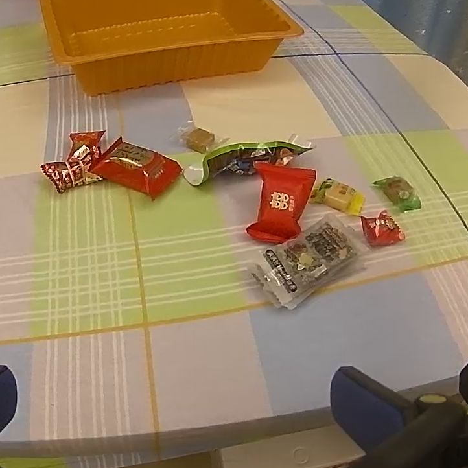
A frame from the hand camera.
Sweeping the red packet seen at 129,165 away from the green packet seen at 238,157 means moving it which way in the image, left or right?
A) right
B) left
B
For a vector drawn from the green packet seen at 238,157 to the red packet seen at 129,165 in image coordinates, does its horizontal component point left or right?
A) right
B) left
B
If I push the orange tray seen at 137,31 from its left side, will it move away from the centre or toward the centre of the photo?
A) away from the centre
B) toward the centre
B
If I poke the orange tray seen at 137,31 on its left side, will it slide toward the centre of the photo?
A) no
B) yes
B
